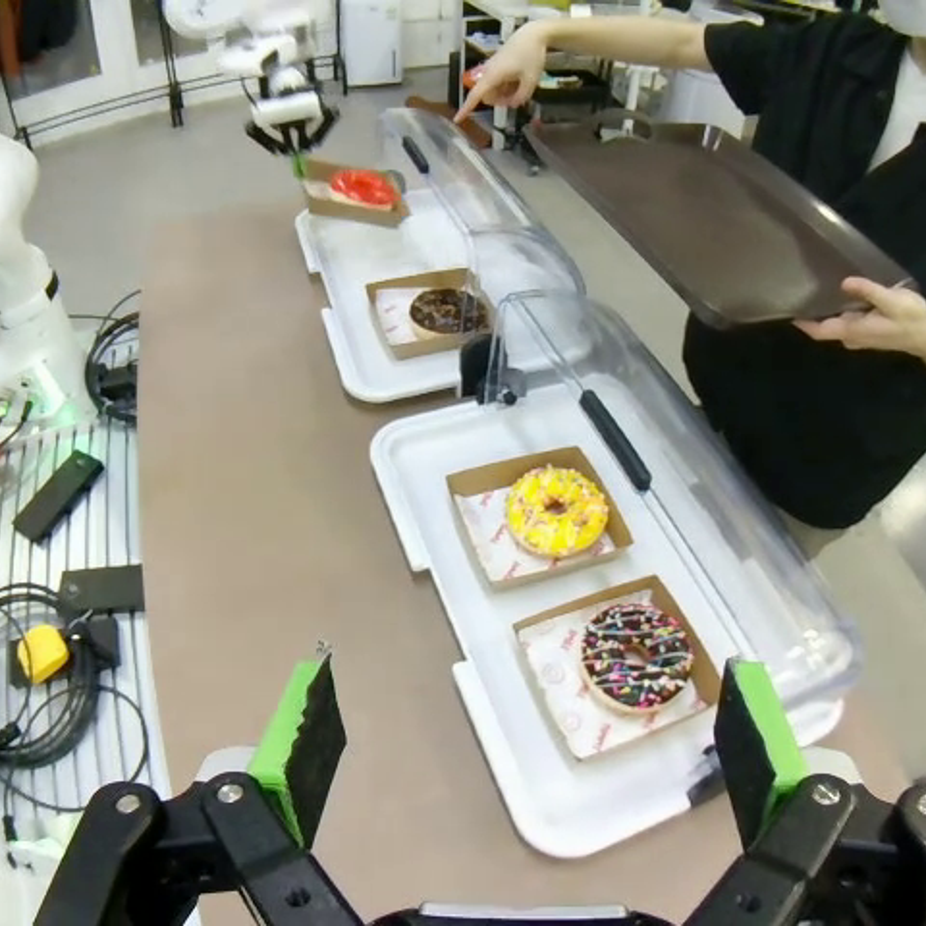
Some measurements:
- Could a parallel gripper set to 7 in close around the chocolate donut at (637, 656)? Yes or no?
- Yes
